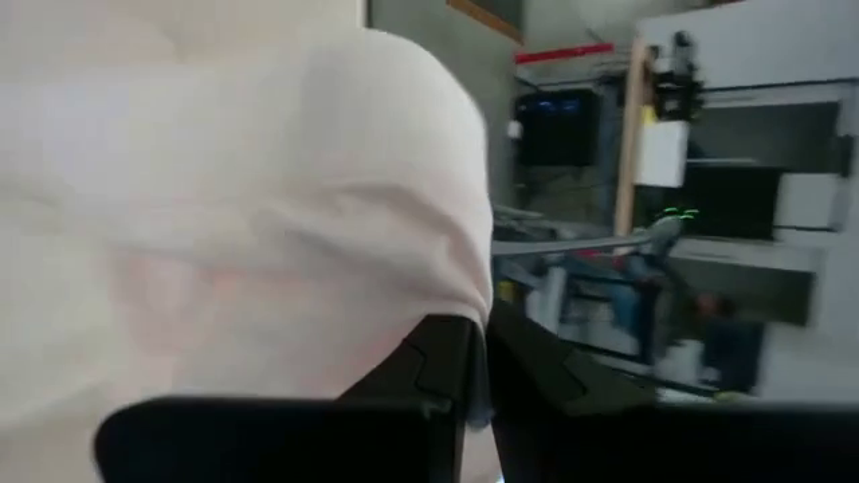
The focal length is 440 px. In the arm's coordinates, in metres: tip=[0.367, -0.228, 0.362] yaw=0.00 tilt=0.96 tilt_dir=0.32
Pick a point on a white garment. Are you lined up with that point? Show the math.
White garment: at (450, 290)
Where the gripper would land if it went straight down: (69, 240)
Gap right in the picture ≈ -0.009 m, after correcting for the viewing angle (in raw pixels, the point is right of the landing spot)
Gap up in the picture ≈ 0.008 m, after correcting for the viewing angle (in raw pixels, the point is below the landing spot)
Picture right, in the arm's axes = (cos(yaw), sin(yaw)) = (cos(0.00), sin(0.00)) = (1.000, 0.000)
Picture up, in the arm's axes = (-sin(yaw), cos(yaw)) = (0.000, 1.000)
Move = gap right * picture right + gap up * picture up = -0.009 * (1.000, 0.000) + 0.008 * (0.000, 1.000) = (-0.009, 0.008) m
New position = tip + move = (0.367, -0.228) + (-0.009, 0.008) = (0.358, -0.220) m
Length of the move = sqrt((-0.009)^2 + 0.008^2) = 0.012 m
Lined up (within 0.02 m)? 0.012 < 0.02, so yes
